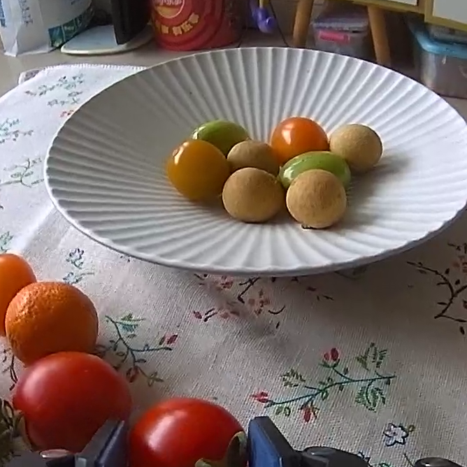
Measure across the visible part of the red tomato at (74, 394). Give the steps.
Real size ≈ 3.5 cm
Edges: (25, 428), (113, 368)
Size in the image = √((113 - 25)² + (428 - 368)²) = 107 px
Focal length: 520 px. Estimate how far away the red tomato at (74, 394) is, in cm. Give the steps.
Distance from the camera = focal length · real size / size in the image = 520 · 3.5 / 107 = 17.0 cm
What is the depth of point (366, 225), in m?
0.20
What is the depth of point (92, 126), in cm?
26.5
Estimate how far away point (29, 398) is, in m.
0.16
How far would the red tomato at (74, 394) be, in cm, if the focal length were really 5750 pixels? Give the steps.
Distance from the camera = focal length · real size / size in the image = 5750 · 3.5 / 107 = 188.1 cm
